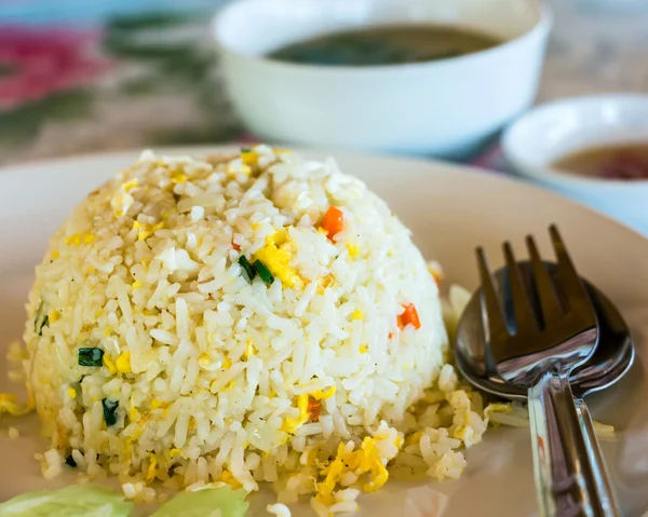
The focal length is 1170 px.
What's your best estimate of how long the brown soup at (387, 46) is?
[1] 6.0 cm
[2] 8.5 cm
2
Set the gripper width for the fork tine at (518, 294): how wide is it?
0.4 cm
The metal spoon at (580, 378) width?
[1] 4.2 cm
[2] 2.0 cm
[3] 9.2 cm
1
